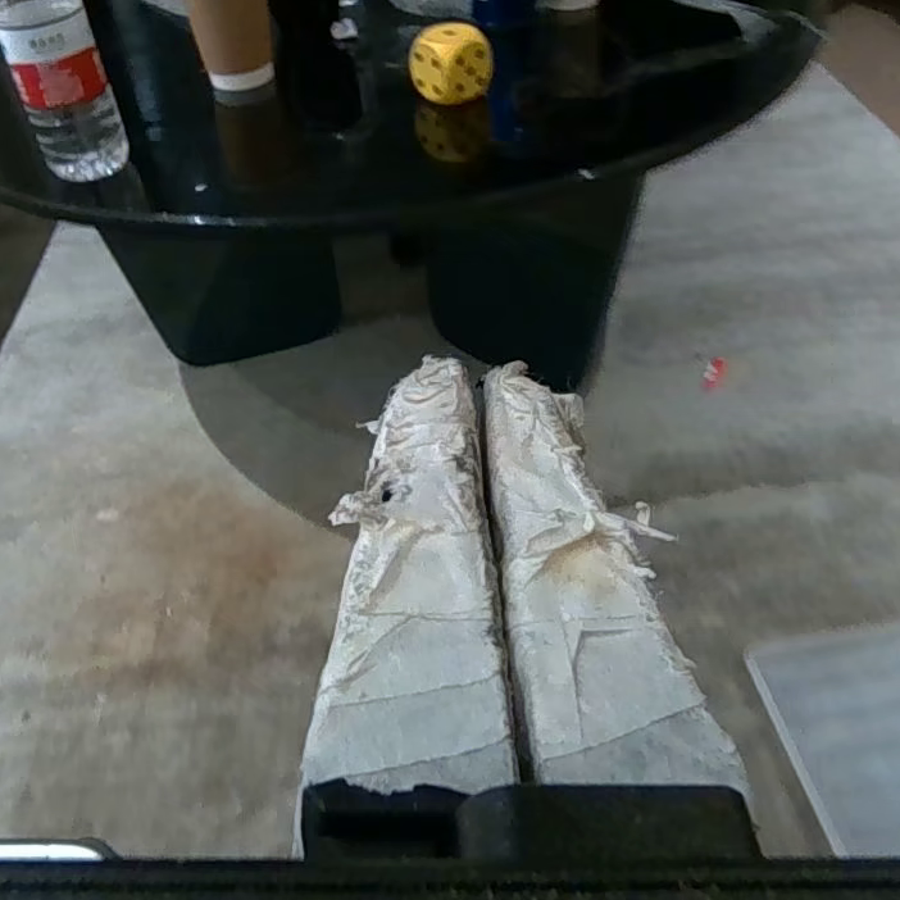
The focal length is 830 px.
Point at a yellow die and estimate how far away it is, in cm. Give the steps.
Location: (448, 49)
Edge pixels: (409, 63), (491, 63)
Apparent size = 491 - 409 = 82 px
Real size ≈ 6.8 cm
Depth = focal length × real size / apparent size = 830 × 6.8 / 82 = 68.8 cm
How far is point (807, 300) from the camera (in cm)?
113.2
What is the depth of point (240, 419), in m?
1.069
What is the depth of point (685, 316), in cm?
113.3
